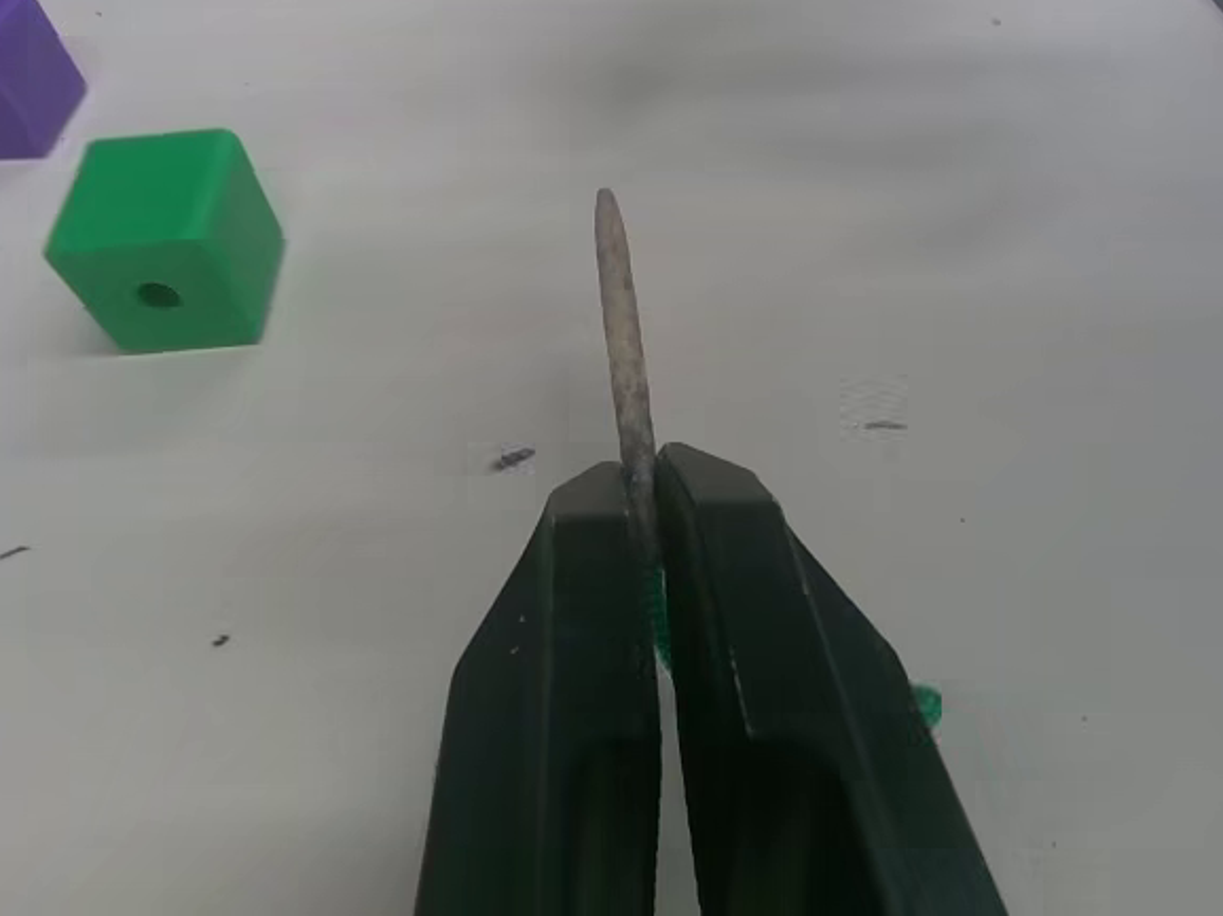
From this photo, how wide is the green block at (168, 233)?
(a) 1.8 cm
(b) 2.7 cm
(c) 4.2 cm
(c)
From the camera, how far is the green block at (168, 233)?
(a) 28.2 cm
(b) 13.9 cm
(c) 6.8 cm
(b)
